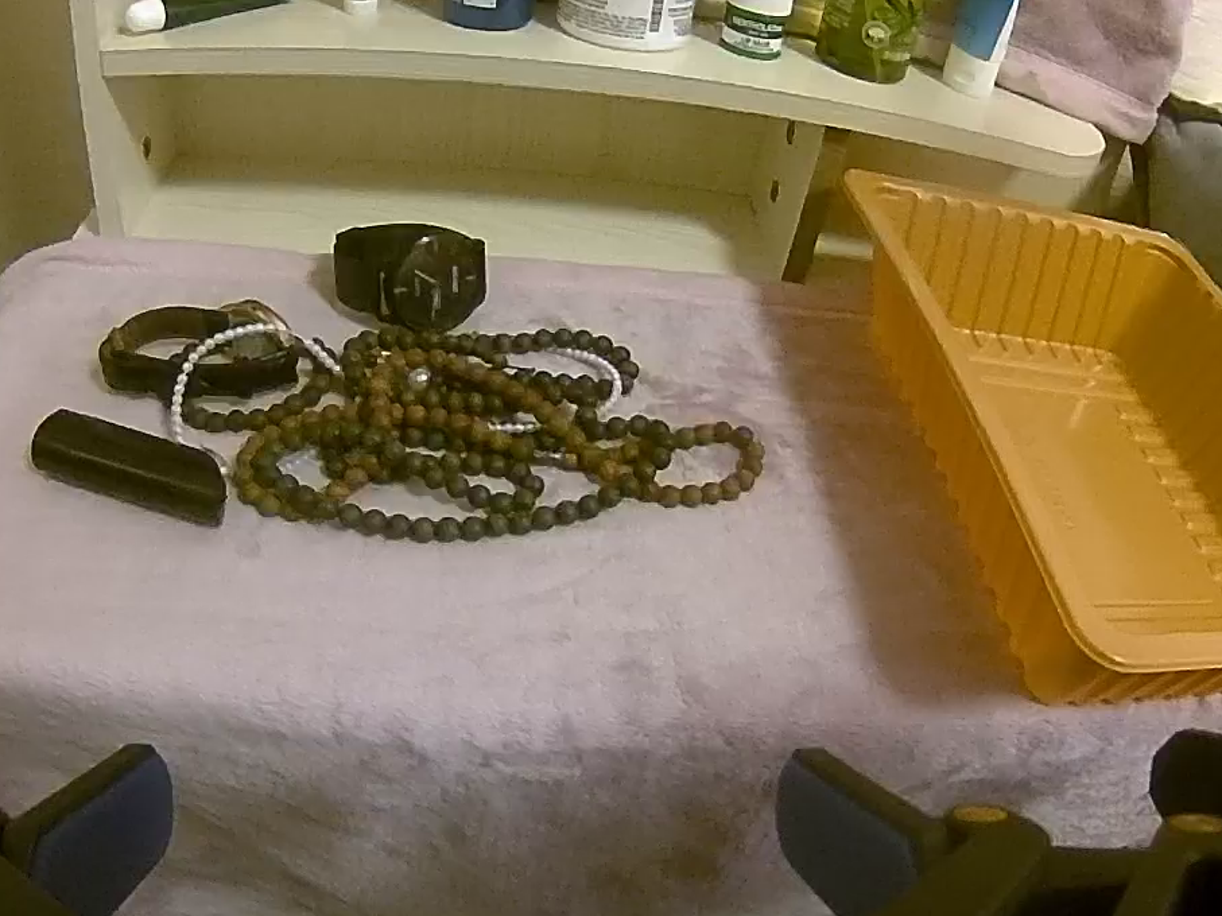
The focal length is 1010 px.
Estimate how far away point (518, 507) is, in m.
0.330
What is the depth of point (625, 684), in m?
0.288
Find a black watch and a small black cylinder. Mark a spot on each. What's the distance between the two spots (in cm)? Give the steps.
Black watch: pixel (414, 279), depth ≈ 38.3 cm
Small black cylinder: pixel (125, 465), depth ≈ 31.4 cm
Offset in the image plane ≈ 11.7 cm
Depth offset = 38.3 - 31.4 = 6.9 cm
Distance = √(offset in the image plane² + depth offset²) = √(11.7² + 6.9²) = 13.6 cm
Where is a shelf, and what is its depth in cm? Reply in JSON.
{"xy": [596, 63], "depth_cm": 38.7}
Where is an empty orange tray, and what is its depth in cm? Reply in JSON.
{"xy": [1162, 482], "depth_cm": 38.0}
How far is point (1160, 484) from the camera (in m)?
0.377
